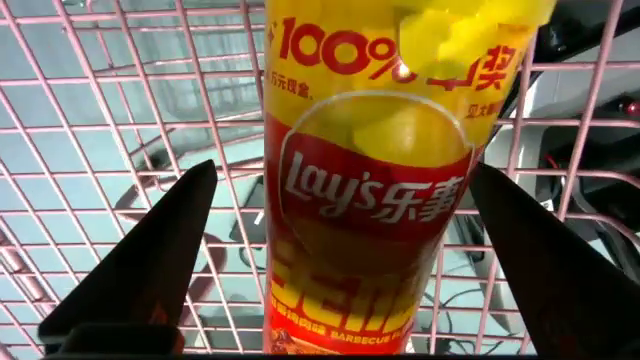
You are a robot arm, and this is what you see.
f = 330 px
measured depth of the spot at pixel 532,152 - 527 mm
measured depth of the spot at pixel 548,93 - 485 mm
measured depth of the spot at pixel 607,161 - 554 mm
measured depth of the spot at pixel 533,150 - 526 mm
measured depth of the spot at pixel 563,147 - 539 mm
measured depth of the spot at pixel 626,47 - 455 mm
